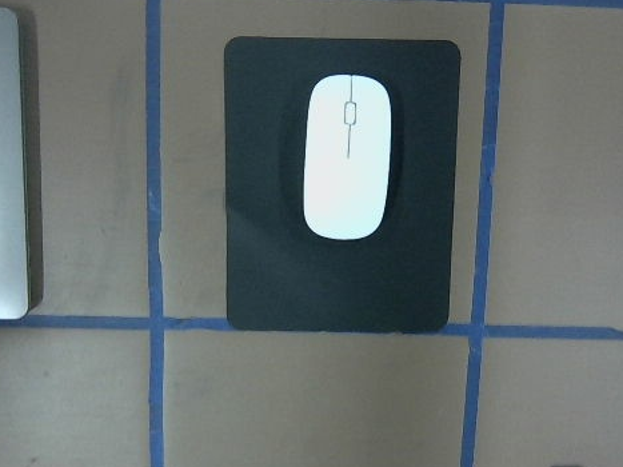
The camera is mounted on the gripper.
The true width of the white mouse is 57 mm.
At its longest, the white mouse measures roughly 113 mm.
